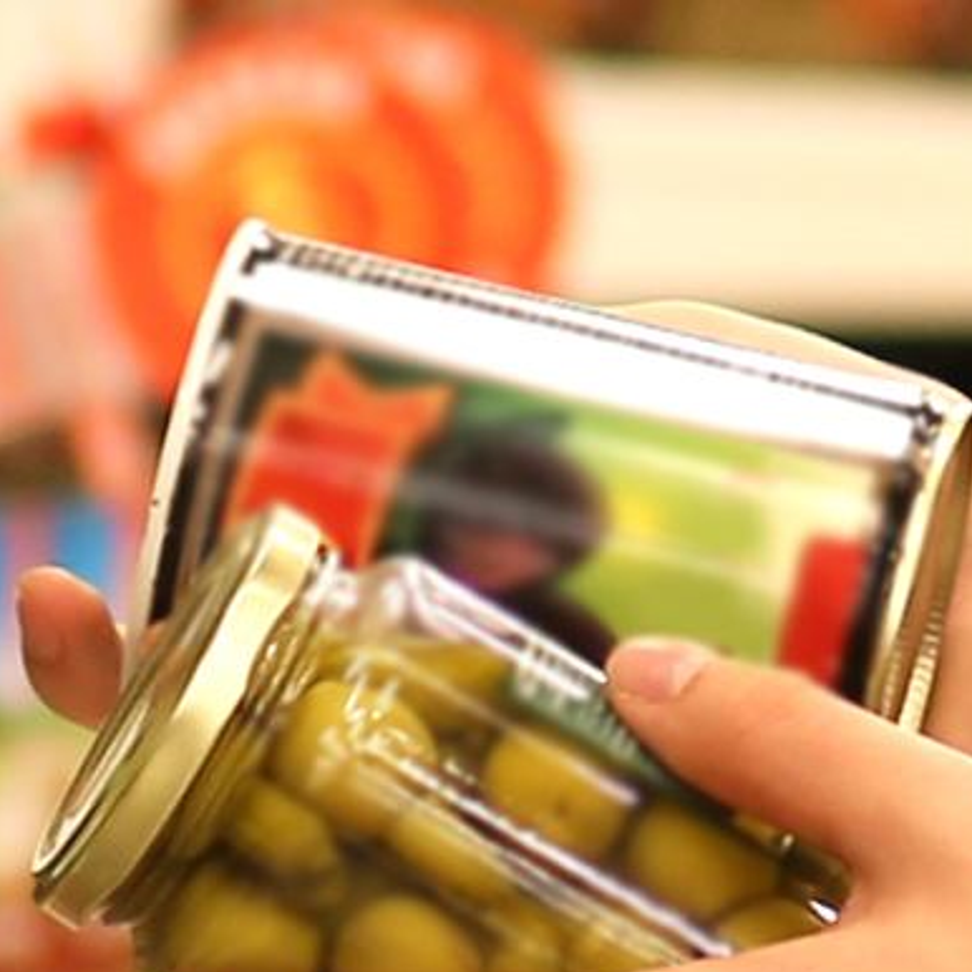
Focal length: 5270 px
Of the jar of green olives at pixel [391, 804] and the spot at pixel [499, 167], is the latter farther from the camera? yes
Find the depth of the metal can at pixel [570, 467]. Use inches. Looks like 29.0 in.
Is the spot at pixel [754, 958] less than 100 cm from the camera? yes
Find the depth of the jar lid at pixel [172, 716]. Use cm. It's roughly 67.6 cm from the lens.
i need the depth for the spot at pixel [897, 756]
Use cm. 69.1 cm or so.
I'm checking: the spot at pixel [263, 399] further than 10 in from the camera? yes
